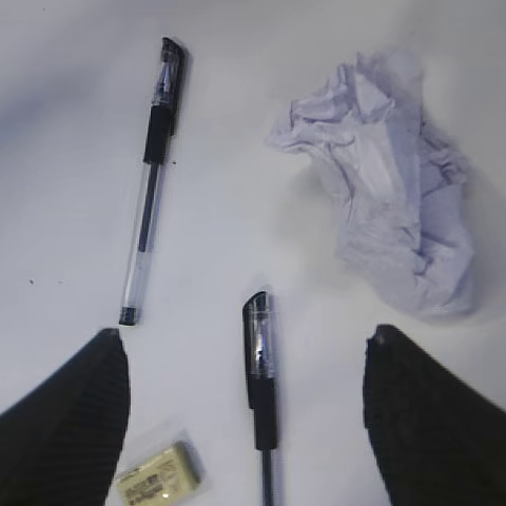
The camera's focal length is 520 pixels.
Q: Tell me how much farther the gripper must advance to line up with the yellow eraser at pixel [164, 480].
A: 6.8 centimetres
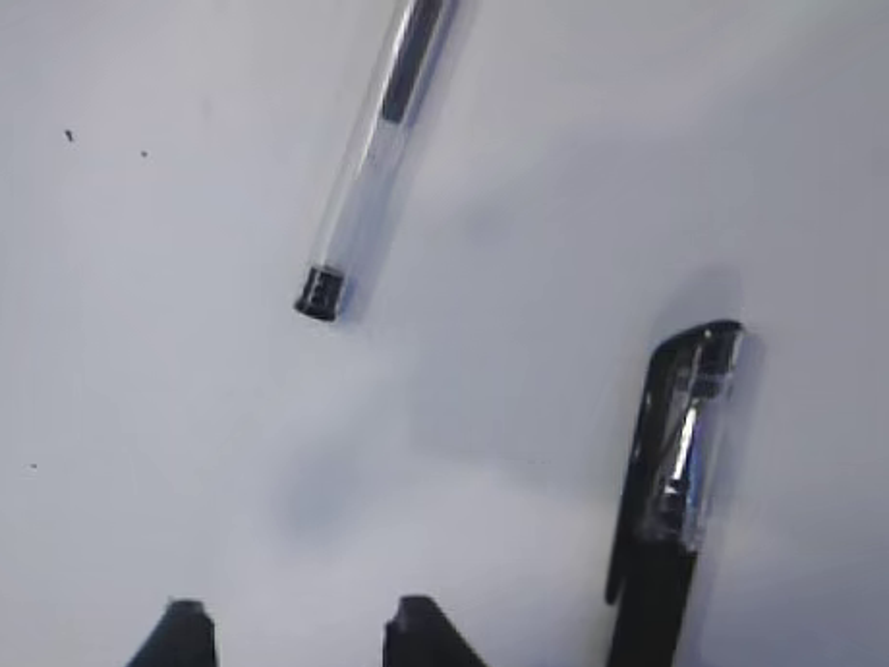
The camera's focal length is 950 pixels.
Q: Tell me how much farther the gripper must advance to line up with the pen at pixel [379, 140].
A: 7.7 centimetres
